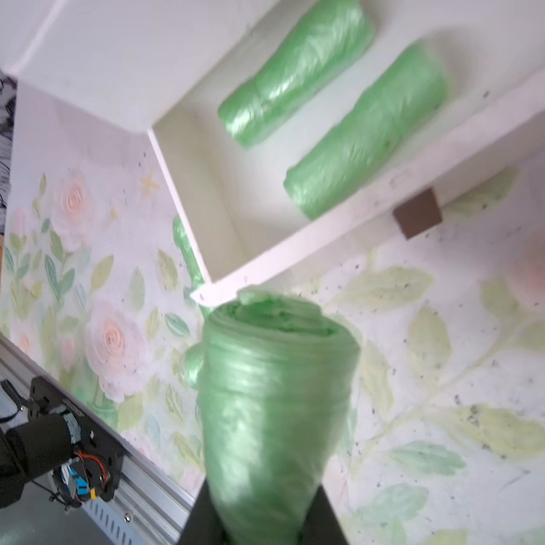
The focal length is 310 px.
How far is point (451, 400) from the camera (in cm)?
19.5
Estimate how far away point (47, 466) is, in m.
0.355
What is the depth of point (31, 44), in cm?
14.4
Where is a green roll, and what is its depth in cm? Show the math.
Position in the image: (328, 38)
Edge pixels: (277, 49), (316, 91)
Apparent size = √((316 - 277)² + (91 - 49)²) = 57 px
Physical size ≈ 3.5 cm
Depth = focal length × physical size / apparent size = 310 × 3.5 / 57 = 19.0 cm
